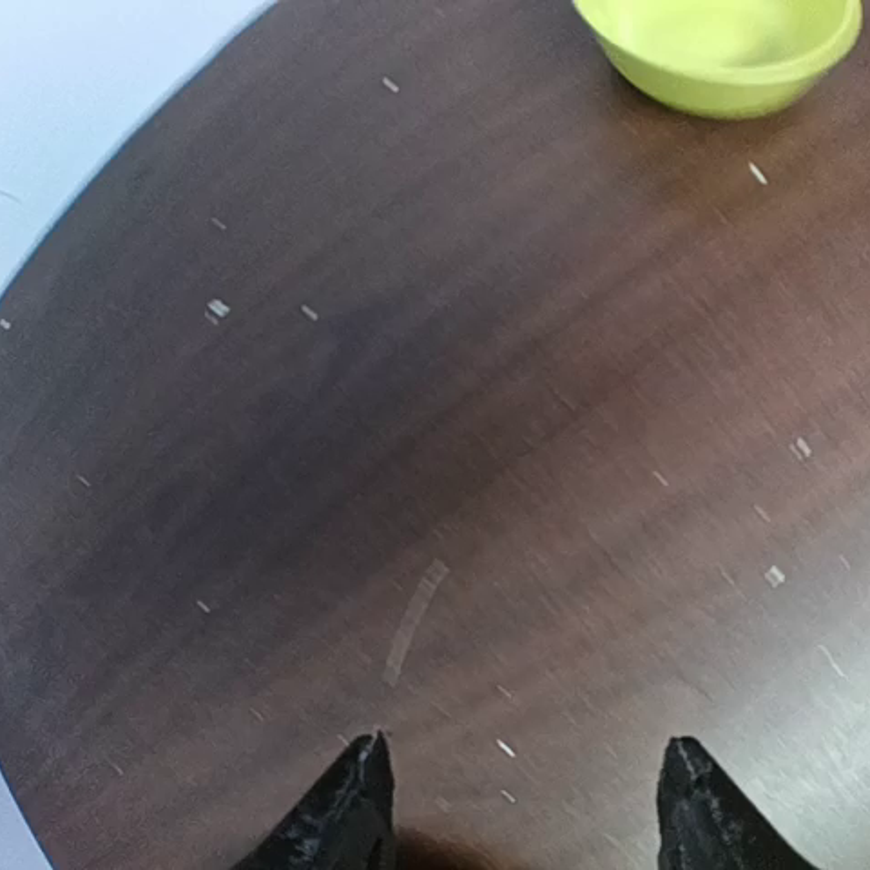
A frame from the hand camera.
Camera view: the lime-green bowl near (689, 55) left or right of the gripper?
right
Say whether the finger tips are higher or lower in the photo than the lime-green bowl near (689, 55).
lower
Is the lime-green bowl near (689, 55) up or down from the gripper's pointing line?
up
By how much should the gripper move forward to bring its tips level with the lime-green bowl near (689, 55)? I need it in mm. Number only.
211
